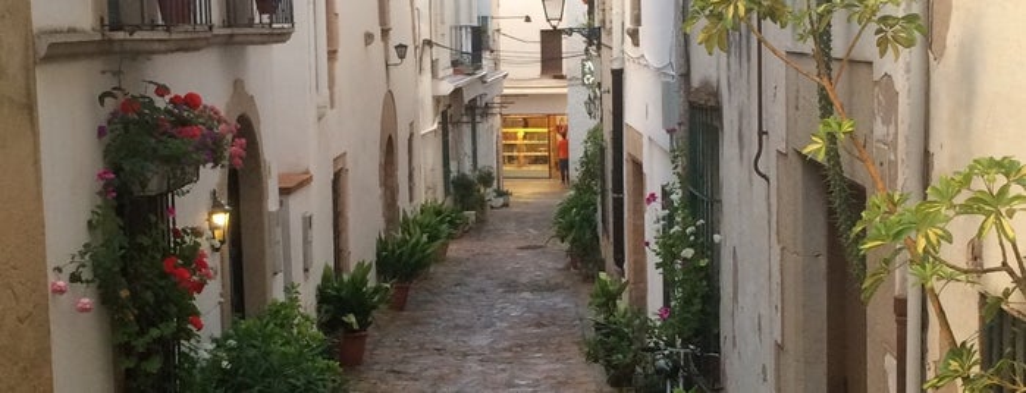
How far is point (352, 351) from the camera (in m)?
14.531
